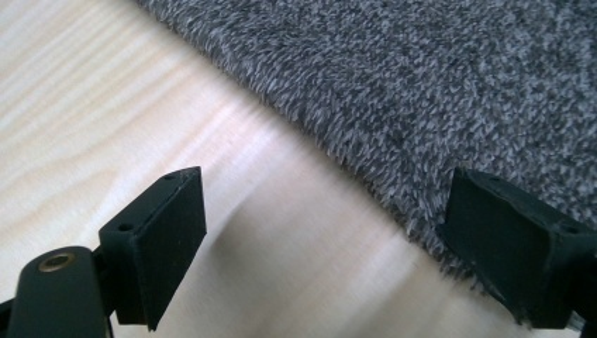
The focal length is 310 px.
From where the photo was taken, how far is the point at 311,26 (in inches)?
4.54

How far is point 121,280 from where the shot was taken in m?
0.063

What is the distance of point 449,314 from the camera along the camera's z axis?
9.2 cm

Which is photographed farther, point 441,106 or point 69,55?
point 69,55

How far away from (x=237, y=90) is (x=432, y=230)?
0.297 ft

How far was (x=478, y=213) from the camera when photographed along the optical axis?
7.6 cm

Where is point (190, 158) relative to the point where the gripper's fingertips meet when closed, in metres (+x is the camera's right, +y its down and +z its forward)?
(-0.052, -0.011, 0.006)

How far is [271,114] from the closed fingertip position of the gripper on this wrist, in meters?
0.036

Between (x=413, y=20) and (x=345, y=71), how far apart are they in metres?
0.038

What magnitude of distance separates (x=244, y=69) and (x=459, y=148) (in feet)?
0.251

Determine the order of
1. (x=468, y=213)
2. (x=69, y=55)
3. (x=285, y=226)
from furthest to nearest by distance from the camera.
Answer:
(x=69, y=55), (x=285, y=226), (x=468, y=213)

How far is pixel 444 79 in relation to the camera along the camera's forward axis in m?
0.103

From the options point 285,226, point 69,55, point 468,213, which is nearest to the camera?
point 468,213

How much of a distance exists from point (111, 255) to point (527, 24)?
14.8 cm

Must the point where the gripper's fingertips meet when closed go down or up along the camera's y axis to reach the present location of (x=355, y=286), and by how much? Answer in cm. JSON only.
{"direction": "down", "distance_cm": 3.1}

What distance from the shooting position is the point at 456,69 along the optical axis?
0.340ft

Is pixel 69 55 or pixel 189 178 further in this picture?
pixel 69 55

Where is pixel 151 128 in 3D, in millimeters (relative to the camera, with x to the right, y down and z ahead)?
(-60, -16, 124)

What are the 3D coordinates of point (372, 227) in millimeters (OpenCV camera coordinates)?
(25, 20, 103)

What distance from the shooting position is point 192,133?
4.79 inches

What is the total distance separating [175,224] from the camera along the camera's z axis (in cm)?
7.5

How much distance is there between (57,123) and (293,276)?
11.9 centimetres

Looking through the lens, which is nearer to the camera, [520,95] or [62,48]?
[520,95]

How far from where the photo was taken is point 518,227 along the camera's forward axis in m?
0.066

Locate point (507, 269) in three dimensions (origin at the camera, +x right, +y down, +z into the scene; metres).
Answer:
(0.048, 0.023, 0.069)

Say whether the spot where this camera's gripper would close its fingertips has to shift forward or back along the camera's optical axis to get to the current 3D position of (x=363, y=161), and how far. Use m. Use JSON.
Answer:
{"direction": "back", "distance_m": 0.019}

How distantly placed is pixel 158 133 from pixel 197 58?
3.8cm
